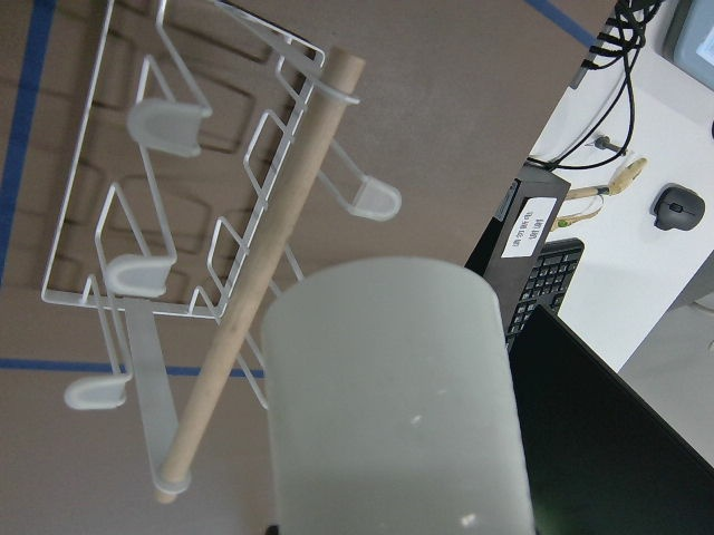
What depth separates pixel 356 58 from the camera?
0.190 meters

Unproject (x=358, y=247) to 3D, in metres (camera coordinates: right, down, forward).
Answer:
(0.000, -0.016, 0.470)

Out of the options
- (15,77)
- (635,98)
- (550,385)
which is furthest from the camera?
(635,98)

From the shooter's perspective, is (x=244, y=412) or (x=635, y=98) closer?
(x=244, y=412)

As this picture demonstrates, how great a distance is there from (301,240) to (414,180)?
0.113m

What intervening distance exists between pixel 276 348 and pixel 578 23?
1.424 ft

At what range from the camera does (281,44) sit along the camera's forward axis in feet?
0.797

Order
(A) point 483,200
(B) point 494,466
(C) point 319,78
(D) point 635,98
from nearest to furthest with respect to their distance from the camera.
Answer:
(B) point 494,466
(C) point 319,78
(A) point 483,200
(D) point 635,98

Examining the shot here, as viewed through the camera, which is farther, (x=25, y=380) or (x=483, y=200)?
(x=483, y=200)

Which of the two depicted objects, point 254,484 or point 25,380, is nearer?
point 25,380

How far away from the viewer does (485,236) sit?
61.0 centimetres

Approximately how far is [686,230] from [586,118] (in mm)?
331

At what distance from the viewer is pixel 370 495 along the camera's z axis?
0.103 m

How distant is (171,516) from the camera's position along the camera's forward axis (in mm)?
565

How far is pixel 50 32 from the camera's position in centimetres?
28.9

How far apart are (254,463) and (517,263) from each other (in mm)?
388

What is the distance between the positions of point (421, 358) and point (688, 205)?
86.0 centimetres

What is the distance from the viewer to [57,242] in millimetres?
353

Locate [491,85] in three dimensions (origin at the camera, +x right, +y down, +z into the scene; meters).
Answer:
(0.112, -0.152, 0.434)

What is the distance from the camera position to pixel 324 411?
111 millimetres

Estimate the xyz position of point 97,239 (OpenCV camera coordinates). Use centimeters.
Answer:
(-18.1, -1.8, 35.8)

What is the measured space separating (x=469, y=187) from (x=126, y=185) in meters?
0.295

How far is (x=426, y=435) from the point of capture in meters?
0.105
